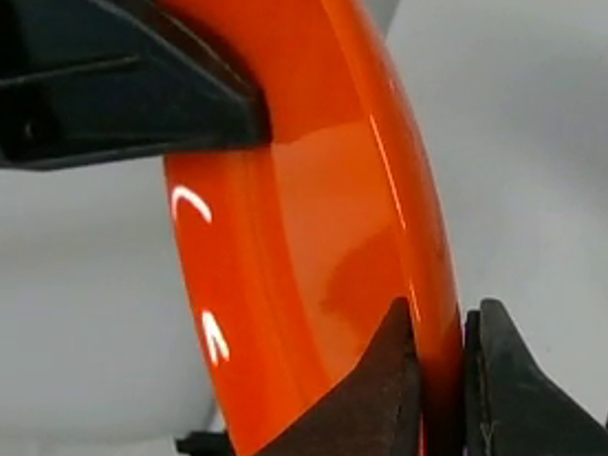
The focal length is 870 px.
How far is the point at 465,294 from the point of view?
2.015 feet

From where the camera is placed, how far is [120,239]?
3.029 ft

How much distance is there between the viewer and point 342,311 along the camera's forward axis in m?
0.191

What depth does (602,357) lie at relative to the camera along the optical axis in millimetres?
485

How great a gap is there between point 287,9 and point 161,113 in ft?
0.159

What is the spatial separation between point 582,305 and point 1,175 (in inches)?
22.44

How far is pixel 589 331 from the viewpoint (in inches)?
19.58

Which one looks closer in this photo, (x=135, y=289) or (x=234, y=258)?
(x=234, y=258)

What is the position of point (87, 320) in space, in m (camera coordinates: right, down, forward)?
(-0.221, 0.095, 0.957)

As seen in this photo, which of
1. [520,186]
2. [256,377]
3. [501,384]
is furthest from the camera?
[520,186]

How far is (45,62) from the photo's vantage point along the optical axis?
225 millimetres

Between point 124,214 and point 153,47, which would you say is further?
point 124,214

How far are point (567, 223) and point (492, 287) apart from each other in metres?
0.082

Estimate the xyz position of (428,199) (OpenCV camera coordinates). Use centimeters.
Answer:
(1.7, -0.4, 11.9)

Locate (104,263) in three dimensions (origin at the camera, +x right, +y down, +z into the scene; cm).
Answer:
(-19.9, 3.5, 93.1)

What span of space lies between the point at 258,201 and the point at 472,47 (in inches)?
18.70

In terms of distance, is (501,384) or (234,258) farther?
(234,258)

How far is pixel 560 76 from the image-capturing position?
55.1 centimetres

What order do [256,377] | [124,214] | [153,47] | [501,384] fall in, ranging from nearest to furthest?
[501,384], [153,47], [256,377], [124,214]

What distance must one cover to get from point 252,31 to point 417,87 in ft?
1.779

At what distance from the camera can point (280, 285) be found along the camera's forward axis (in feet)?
0.709

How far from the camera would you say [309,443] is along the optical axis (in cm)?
8.8

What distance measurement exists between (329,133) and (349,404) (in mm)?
89
